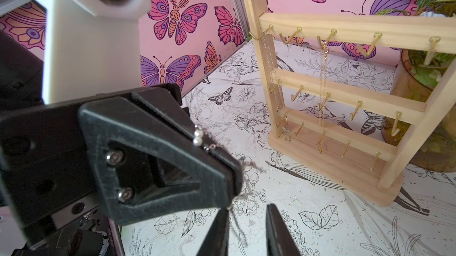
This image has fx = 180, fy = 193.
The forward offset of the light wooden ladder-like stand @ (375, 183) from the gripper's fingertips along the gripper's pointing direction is 0.166 meters.
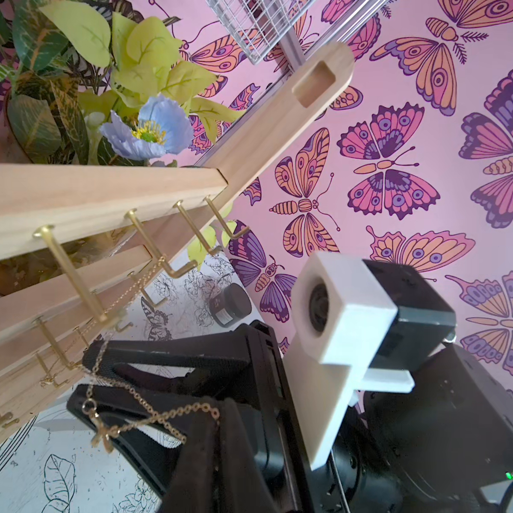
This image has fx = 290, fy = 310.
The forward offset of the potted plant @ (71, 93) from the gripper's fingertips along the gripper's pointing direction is 0.191 meters.
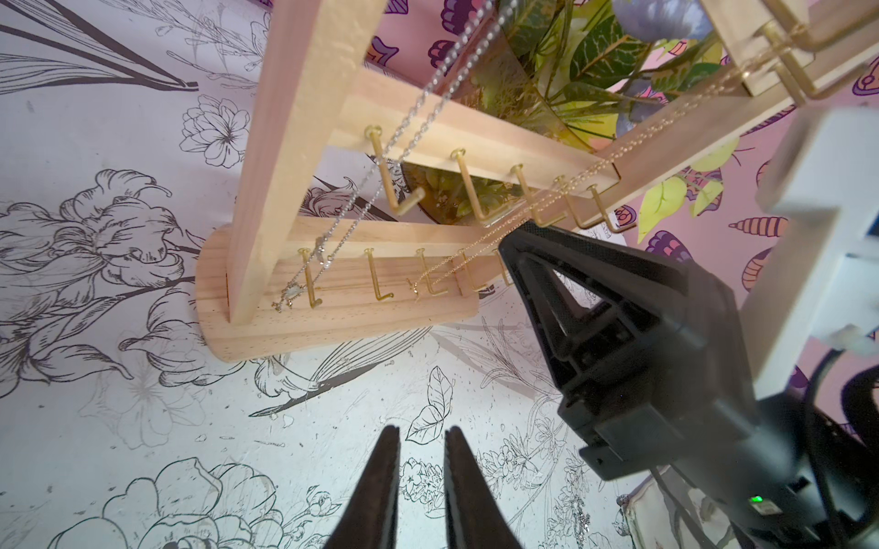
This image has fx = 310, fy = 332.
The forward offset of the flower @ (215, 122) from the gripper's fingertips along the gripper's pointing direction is 0.215 meters.
